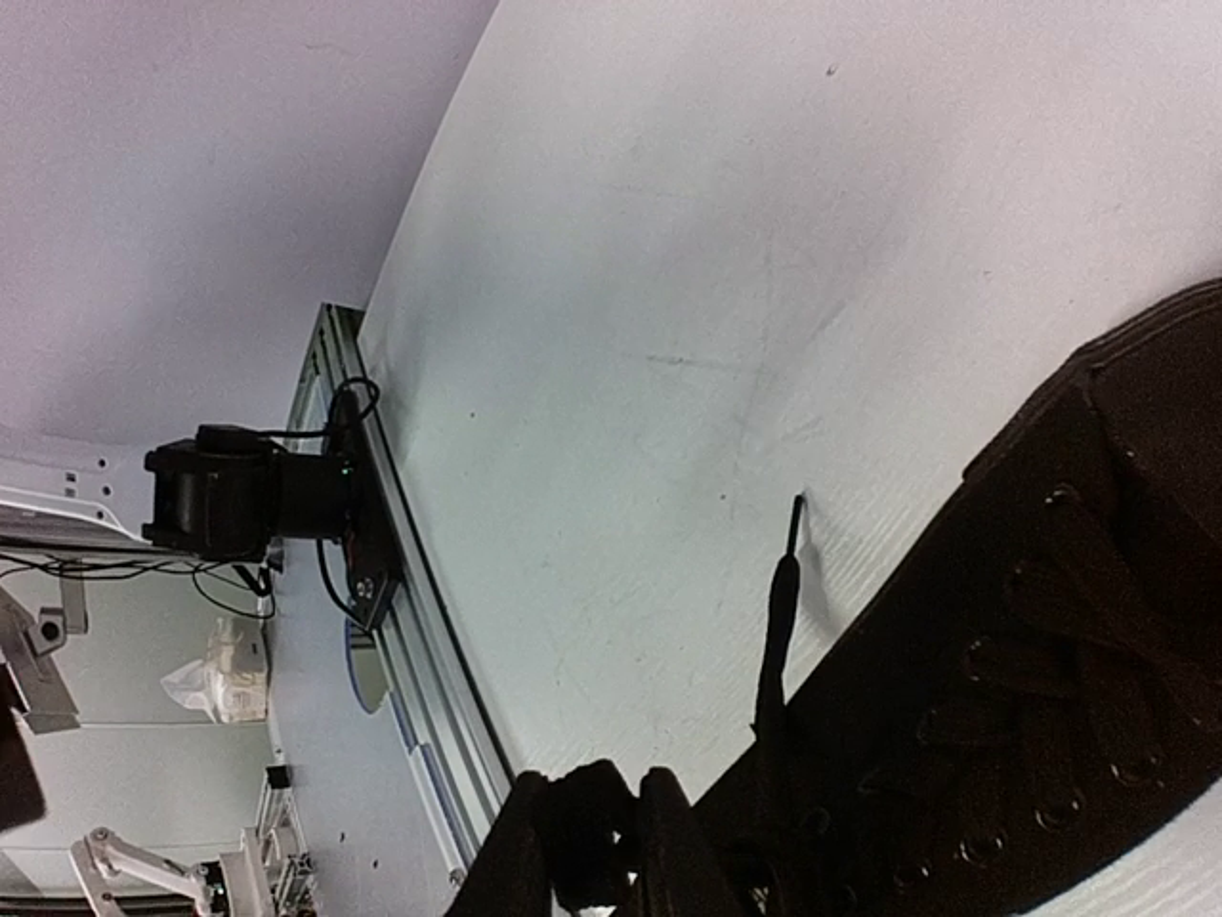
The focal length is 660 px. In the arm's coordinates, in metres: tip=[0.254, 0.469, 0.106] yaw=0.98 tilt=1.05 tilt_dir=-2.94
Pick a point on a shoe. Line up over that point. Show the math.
Shoe: at (1007, 721)
Where the gripper would land: (834, 719)
Error right in the image ≈ 0.043 m
Error up in the image ≈ 0.004 m
Image right, in the arm's axes = (cos(yaw), sin(yaw)) = (cos(0.98), sin(0.98)) = (0.557, 0.830)
Image up, in the arm's axes = (-sin(yaw), cos(yaw)) = (-0.830, 0.557)
Move = error right · image right + error up · image up = 0.043 · (0.557, 0.830) + 0.004 · (-0.830, 0.557) = (0.021, 0.038) m
New position = tip + move = (0.254, 0.469) + (0.021, 0.038) = (0.275, 0.507) m
Length of the move = √(0.021² + 0.038²) = 0.043 m
Already lined up (within 0.02 m)? 0.043 ≥ 0.02, so no
